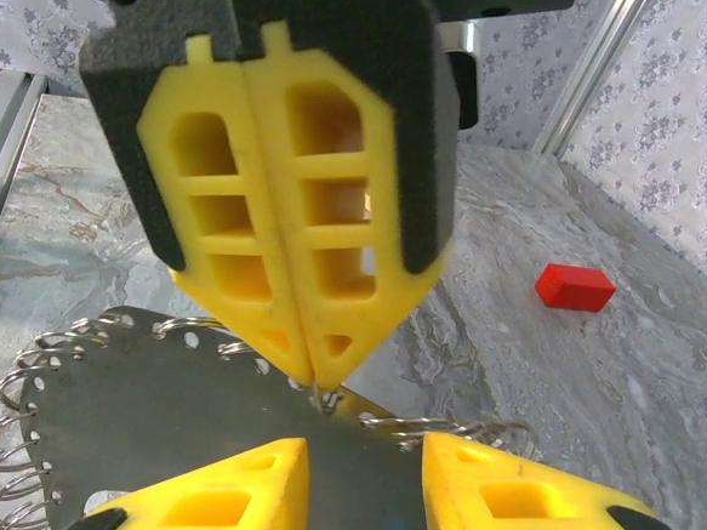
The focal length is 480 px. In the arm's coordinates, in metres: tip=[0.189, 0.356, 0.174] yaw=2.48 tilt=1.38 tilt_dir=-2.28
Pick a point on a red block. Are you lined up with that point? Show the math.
Red block: at (576, 286)
Going straight down, the gripper lands: below the image
Offset right in the image ≈ 0.229 m
Offset up in the image ≈ 0.279 m
Image right, in the arm's axes = (cos(yaw), sin(yaw)) = (cos(2.48), sin(2.48)) = (-0.789, 0.614)
Image up, in the arm's axes = (-sin(yaw), cos(yaw)) = (-0.614, -0.789)
Move = offset right × image right + offset up × image up = 0.229 × (-0.789, 0.614) + 0.279 × (-0.614, -0.789) = (-0.352, -0.080) m
Target = tip + move = (0.189, 0.356) + (-0.352, -0.080) = (-0.163, 0.276) m
Length of the move = √((-0.352)² + (-0.080)²) = 0.361 m
Lined up (within 0.02 m)? 0.361 ≥ 0.02, so no
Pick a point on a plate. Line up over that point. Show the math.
Plate: at (155, 425)
Going straight down, the gripper lands: below the image
Offset right in the image ≈ -0.051 m
Offset up in the image ≈ 0.033 m
Image right, in the arm's axes = (cos(yaw), sin(yaw)) = (cos(2.48), sin(2.48)) = (-0.789, 0.614)
Image up, in the arm's axes = (-sin(yaw), cos(yaw)) = (-0.614, -0.789)
Move = offset right × image right + offset up × image up = -0.051 × (-0.789, 0.614) + 0.033 × (-0.614, -0.789) = (0.020, -0.057) m
Target = tip + move = (0.189, 0.356) + (0.020, -0.057) = (0.209, 0.299) m
Length of the move = √(0.020² + (-0.057)²) = 0.060 m
Already lined up (within 0.02 m)? 0.060 ≥ 0.02, so no
